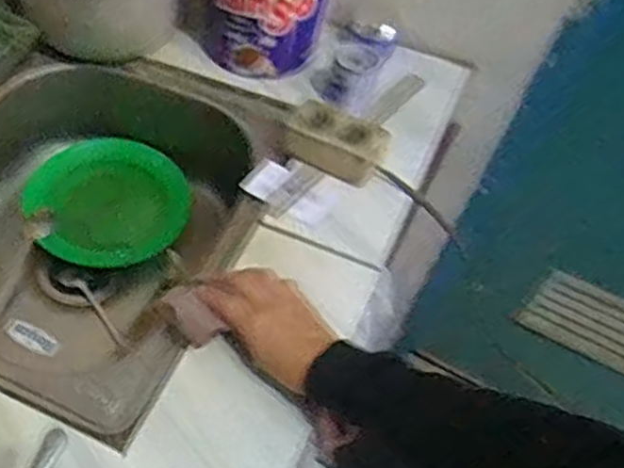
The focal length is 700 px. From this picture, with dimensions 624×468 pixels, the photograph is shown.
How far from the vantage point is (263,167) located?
2.646ft

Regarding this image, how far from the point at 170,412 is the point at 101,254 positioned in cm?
31.4

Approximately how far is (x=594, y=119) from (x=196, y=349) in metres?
0.62

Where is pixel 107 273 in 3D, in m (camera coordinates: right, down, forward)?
(-0.254, 0.048, 0.843)

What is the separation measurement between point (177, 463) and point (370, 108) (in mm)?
492

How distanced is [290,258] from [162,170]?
0.940 feet

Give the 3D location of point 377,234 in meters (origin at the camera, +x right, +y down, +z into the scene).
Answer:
(0.060, 0.003, 0.775)

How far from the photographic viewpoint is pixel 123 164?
938 mm

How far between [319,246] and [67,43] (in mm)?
424

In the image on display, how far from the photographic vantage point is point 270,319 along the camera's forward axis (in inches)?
24.62

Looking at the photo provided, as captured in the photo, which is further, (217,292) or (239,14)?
(239,14)

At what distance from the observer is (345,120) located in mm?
810

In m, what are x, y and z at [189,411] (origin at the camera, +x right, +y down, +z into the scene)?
(-0.108, 0.157, 0.601)

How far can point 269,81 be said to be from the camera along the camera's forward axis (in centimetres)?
90.5

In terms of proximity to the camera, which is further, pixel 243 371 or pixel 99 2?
pixel 99 2

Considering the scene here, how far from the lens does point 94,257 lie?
2.751ft

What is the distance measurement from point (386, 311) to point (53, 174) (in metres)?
0.53

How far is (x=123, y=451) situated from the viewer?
564 millimetres

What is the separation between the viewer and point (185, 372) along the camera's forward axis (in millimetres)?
623

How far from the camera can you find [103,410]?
586mm
